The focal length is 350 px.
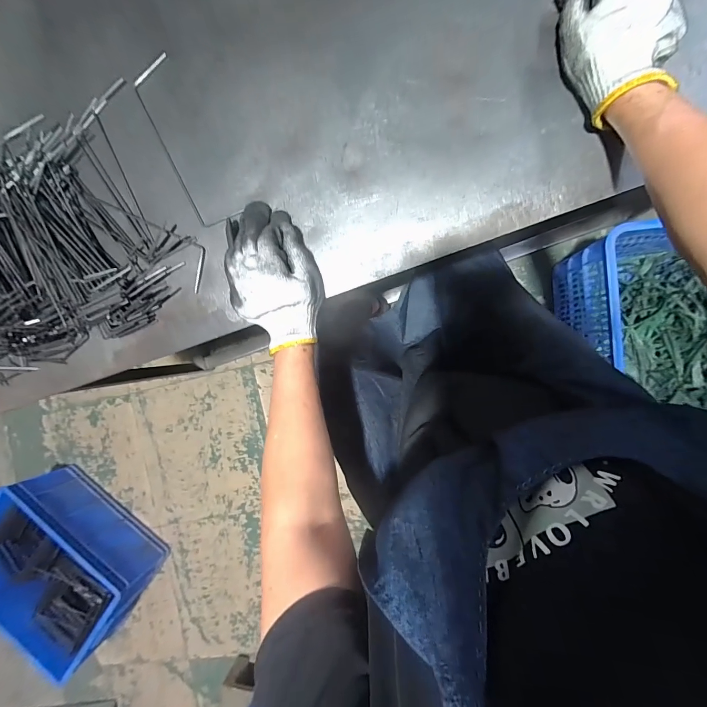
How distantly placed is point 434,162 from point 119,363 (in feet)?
1.527

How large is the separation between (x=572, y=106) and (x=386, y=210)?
8.19 inches

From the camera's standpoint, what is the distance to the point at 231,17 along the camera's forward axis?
390mm

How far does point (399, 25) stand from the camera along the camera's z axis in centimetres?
36.9

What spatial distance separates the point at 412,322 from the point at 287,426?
409 millimetres

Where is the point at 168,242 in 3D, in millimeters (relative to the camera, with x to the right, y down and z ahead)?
(-228, -136, 427)

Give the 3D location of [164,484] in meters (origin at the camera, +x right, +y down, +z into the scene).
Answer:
(-0.706, 0.488, 1.296)

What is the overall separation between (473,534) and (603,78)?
0.398 meters

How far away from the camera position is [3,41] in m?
0.454

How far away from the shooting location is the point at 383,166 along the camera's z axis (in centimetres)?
38.5

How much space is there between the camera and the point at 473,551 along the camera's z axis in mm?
202

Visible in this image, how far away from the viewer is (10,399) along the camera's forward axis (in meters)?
0.492

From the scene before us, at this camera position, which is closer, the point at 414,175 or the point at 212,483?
the point at 414,175

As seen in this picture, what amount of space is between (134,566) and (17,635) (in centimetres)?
56.8

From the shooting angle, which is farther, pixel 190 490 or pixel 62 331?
pixel 190 490

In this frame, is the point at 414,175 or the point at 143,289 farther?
the point at 143,289

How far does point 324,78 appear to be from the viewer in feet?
1.270

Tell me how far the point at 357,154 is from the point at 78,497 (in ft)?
4.948

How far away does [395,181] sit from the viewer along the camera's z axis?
1.260 ft

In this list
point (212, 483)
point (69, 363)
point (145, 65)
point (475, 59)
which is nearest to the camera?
point (475, 59)

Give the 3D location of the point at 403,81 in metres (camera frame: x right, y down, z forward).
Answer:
(0.054, -0.293, 0.374)

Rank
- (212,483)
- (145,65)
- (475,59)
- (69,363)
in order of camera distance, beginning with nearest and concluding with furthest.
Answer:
(475,59) < (145,65) < (69,363) < (212,483)

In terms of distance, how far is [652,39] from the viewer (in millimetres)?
299
